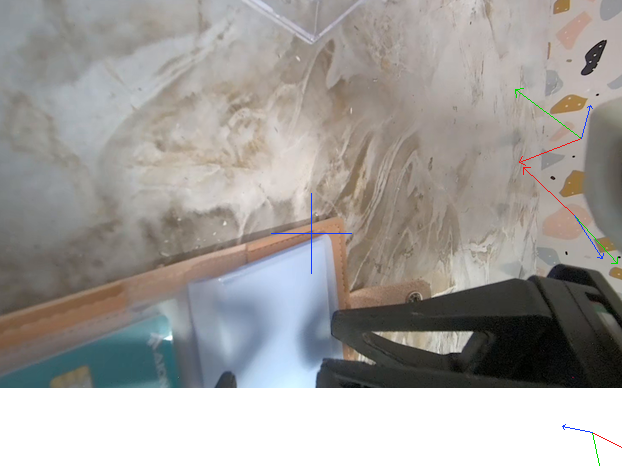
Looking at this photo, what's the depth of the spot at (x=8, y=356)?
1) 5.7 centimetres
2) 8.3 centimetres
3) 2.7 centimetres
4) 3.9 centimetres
1)
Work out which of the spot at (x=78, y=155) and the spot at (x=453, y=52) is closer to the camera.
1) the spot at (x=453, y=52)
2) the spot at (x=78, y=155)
2)
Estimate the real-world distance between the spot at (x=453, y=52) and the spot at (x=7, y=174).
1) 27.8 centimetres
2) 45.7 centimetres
1)
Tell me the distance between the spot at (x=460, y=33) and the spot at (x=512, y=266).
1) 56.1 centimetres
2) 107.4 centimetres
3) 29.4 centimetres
3)
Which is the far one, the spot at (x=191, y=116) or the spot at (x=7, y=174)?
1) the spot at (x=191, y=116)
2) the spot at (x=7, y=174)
1)
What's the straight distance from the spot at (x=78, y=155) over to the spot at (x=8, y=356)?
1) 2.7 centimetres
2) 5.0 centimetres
2)
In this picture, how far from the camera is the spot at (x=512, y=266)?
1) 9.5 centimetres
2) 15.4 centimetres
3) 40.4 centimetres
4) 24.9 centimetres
3)
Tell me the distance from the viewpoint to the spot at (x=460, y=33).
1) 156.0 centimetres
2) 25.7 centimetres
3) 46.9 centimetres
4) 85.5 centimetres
2)
